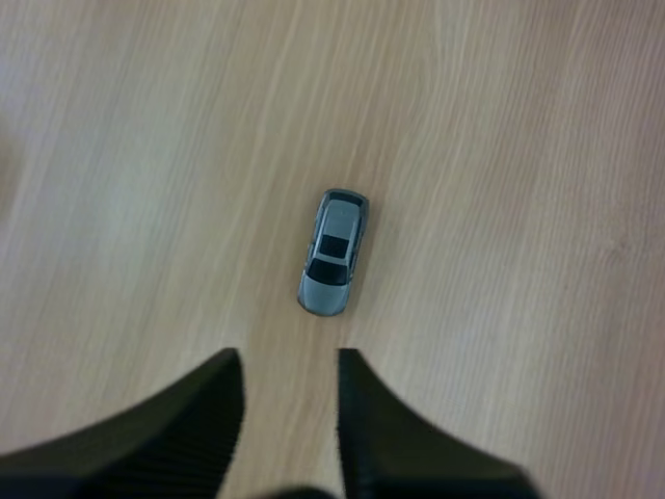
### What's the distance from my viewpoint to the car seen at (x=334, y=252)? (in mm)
207 millimetres

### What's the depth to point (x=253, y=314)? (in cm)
22.3 centimetres

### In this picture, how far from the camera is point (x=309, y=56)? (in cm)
22.5 centimetres

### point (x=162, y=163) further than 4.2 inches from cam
Yes

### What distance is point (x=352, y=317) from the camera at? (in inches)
8.9 inches

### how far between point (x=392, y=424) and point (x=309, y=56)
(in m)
0.210 metres

